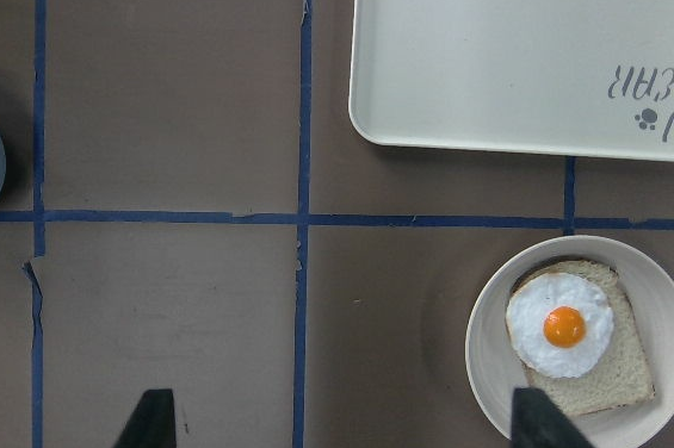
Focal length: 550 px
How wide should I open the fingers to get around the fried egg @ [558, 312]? 3.5 in.
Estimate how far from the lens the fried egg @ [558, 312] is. 18.6 in.
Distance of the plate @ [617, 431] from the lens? 19.2 in.
